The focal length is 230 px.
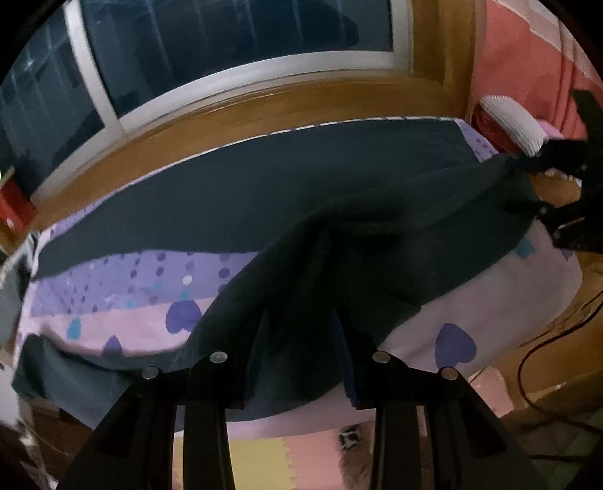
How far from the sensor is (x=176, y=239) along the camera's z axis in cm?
21.4

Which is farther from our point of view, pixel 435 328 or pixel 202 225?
pixel 202 225

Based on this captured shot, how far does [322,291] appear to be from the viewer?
0.14 meters

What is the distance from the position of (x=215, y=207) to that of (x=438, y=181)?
0.22 meters

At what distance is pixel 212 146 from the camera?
34.5 centimetres

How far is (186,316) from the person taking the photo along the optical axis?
0.17 metres

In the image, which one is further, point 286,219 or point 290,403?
point 286,219

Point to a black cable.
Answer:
(566, 333)

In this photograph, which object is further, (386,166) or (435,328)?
(386,166)

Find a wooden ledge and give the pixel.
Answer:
[264, 112]

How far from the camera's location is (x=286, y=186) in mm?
231

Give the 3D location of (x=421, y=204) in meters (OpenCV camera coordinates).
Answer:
(0.100, -0.041, 0.170)

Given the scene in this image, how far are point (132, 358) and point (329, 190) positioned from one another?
0.25 m

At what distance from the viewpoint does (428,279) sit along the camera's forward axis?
0.506 feet

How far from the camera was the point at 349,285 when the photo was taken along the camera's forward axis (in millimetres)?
148

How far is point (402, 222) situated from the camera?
0.17 meters

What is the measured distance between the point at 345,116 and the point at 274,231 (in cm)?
27.4

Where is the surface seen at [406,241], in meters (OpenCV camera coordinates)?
(0.082, -0.009, 0.166)

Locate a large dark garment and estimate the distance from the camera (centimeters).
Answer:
(264, 189), 23.3 centimeters

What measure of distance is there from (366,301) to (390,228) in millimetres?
58
